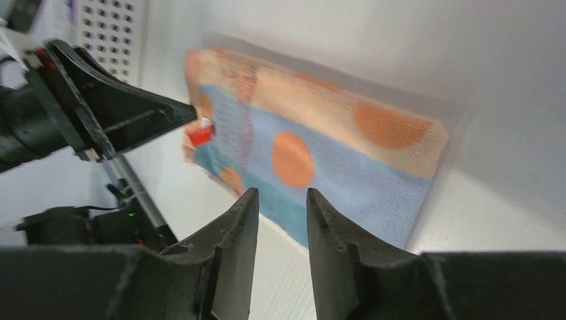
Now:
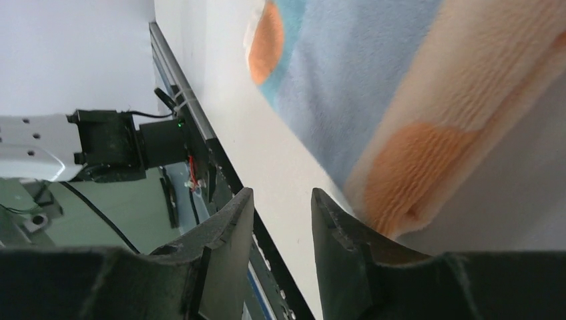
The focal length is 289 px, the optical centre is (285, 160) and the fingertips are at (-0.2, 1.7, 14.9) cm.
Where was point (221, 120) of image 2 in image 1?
[174, 209]
